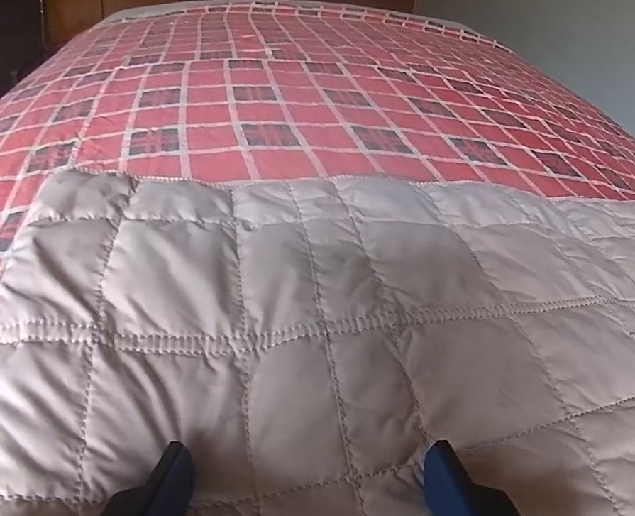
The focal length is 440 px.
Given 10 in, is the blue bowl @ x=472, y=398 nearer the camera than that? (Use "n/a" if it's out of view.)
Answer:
n/a
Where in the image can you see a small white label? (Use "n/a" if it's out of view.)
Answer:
n/a
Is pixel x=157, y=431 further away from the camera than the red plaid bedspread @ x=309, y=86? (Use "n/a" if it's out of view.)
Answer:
no
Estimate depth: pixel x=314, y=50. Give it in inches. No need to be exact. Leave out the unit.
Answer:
23
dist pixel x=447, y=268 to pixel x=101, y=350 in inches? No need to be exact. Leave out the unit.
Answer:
5
